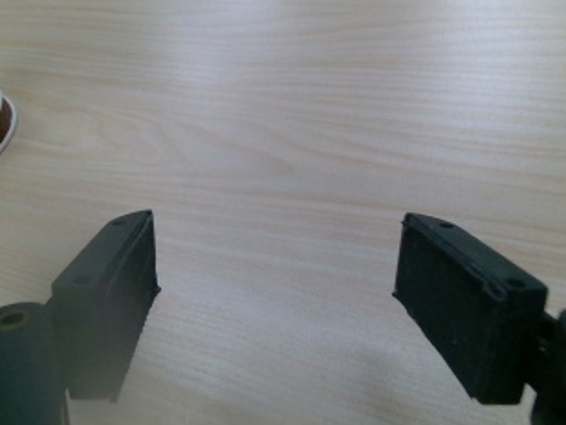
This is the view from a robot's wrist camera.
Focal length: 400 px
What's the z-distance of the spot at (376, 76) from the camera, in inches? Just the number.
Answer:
8.8
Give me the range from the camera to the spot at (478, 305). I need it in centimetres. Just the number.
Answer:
7.7
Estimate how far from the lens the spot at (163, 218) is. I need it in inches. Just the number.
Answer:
7.0
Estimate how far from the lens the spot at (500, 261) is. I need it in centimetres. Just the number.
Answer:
8.2
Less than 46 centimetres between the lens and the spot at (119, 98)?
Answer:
yes
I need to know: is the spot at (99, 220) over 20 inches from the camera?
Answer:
no
